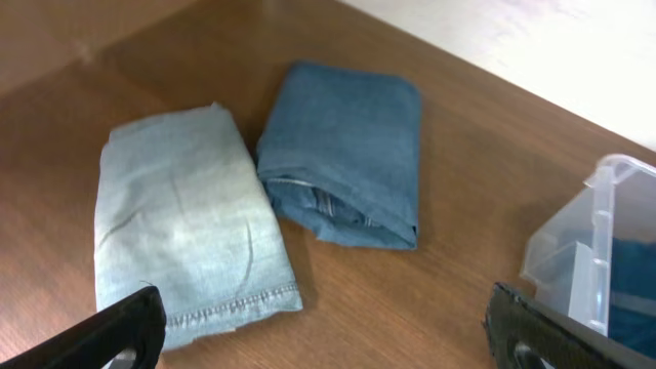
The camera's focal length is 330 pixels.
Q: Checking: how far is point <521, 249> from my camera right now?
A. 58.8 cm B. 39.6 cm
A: B
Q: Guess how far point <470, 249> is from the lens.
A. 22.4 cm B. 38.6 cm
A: B
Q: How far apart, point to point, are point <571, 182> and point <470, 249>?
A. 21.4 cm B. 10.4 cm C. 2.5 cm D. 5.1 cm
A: A
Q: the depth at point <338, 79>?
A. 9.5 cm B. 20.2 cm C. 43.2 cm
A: C
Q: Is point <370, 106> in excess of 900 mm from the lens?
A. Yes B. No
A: B
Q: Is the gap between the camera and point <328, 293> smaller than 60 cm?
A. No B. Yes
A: B
